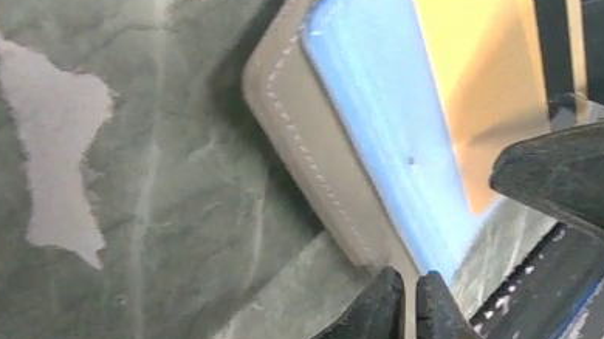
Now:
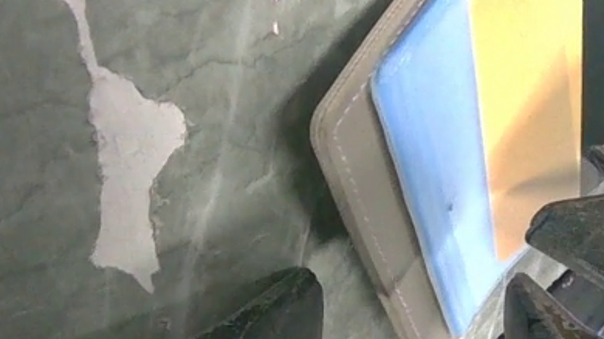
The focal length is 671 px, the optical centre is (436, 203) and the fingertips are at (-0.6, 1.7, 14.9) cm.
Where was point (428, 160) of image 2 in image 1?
[378, 113]
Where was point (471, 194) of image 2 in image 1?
[432, 146]
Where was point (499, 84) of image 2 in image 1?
[446, 31]
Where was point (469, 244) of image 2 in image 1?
[437, 198]
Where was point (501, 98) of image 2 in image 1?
[450, 45]
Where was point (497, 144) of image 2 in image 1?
[453, 94]
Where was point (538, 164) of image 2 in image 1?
[500, 112]
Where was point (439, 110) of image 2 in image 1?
[383, 61]
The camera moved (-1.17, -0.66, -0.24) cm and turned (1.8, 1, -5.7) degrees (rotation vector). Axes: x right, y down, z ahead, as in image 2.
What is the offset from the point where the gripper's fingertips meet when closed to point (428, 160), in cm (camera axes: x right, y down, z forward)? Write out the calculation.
Same point in image 1: (378, 113)
Lens distortion: small
Without the rotation = (378, 113) rotated by (-1.8, -1, 5.7) degrees = (375, 128)
Parallax in x = 375 - 428 = -53 px
Pixels from centre = 375 - 436 = -61 px
Depth = (focal length * move right - pixels from centre * move ahead) / parallax = (671 * (-1.17) - (-61) * (-0.24)) / (-53) = (-785.07 - 14.64) / (-53) = -799.71 / (-53) = 15.1 cm
Right of the camera = (x - centre x) * depth / focal length = (428 - 436) * 15.1 / 671 = -0.2 cm
Down from the camera = (y - centre y) * depth / focal length = (160 - 203) * 15.1 / 671 = -1.0 cm
From the fingertips = (right, down, depth) - fingertips = (-0.2, -1.0, 15.1) - (-0.6, 1.7, 14.9) = (0.4, -2.7, 0.2) cm
If I closed now, would that point be between the fingertips? no
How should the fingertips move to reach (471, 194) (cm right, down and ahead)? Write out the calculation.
Same point in image 1: (432, 146)
Lens distortion: small
Without the rotation = (432, 146) rotated by (-1.8, -1, 5.7) degrees = (425, 166)
Parallax in x = 425 - 471 = -46 px
Pixels from centre = 425 - 436 = -11 px
Depth = (focal length * move right - pixels from centre * move ahead) / parallax = (671 * (-1.17) - (-11) * (-0.24)) / (-46) = (-785.07 - 2.64) / (-46) = -787.71 / (-46) = 17.1 cm
Right of the camera = (x - centre x) * depth / focal length = (471 - 436) * 17.1 / 671 = 0.9 cm
Down from the camera = (y - centre y) * depth / focal length = (194 - 203) * 17.1 / 671 = -0.2 cm
From the fingertips = (right, down, depth) - fingertips = (0.9, -0.2, 17.1) - (-0.6, 1.7, 14.9) = (1.5, -1.9, 2.2) cm
If I closed now, would that point be between the fingertips? no
